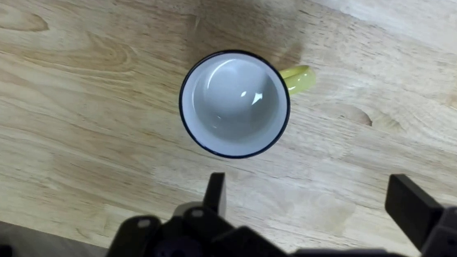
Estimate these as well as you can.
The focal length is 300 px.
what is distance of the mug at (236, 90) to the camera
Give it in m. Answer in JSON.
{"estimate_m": 0.34}
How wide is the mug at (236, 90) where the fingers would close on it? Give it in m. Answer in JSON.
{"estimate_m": 0.09}
